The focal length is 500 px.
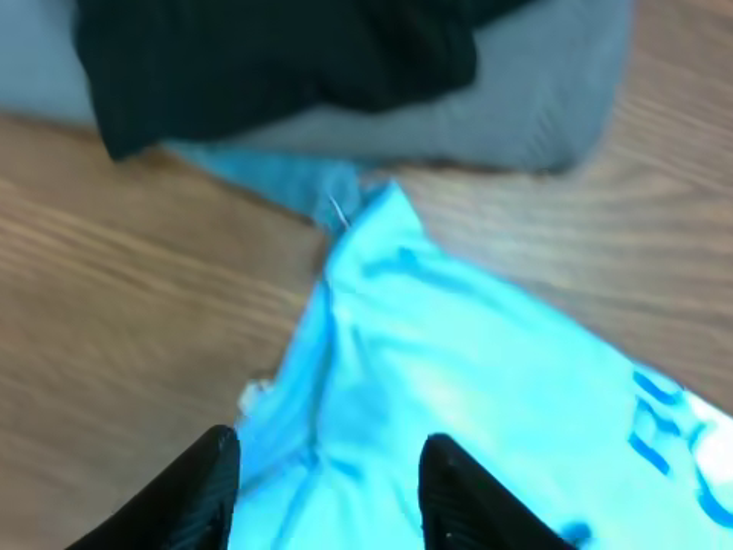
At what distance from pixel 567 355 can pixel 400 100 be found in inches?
5.81

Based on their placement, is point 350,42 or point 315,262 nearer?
point 350,42

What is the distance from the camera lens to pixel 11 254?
234 mm

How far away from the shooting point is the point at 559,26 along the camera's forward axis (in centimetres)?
20.1

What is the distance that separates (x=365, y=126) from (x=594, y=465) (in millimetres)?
194

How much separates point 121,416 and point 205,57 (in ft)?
0.580

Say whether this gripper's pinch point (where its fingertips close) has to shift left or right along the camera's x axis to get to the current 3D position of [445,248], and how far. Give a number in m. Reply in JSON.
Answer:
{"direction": "right", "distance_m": 0.046}

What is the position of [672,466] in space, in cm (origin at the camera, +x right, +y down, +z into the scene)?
(15.1, 9.5, 25.4)

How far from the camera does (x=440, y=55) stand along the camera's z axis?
171 millimetres

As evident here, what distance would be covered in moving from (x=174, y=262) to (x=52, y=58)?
3.97 inches

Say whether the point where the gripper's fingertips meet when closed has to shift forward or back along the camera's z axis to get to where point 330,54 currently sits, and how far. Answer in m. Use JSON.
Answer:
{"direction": "forward", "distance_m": 0.071}

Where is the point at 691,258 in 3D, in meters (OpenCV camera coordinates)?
(0.167, -0.008, 0.266)

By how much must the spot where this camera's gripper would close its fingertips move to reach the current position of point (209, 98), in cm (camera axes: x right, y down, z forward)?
(-4.5, -9.3, 6.8)

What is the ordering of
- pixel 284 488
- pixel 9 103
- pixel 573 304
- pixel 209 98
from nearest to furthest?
pixel 209 98, pixel 9 103, pixel 284 488, pixel 573 304

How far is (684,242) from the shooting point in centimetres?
26.6

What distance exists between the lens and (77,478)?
0.771ft

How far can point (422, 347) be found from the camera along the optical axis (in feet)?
0.778

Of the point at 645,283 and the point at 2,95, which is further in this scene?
the point at 645,283

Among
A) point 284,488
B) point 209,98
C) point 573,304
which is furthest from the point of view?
point 573,304

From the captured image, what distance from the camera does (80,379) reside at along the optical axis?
236 mm

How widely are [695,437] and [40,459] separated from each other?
1.081 ft

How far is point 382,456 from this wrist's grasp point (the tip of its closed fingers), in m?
0.149

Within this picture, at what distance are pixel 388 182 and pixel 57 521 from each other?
0.233 metres

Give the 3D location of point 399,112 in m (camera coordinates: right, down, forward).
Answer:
(0.012, -0.062, 0.191)

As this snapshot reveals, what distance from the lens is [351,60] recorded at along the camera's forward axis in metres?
0.168

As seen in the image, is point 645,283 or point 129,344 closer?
point 129,344

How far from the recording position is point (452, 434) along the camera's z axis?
0.777 ft
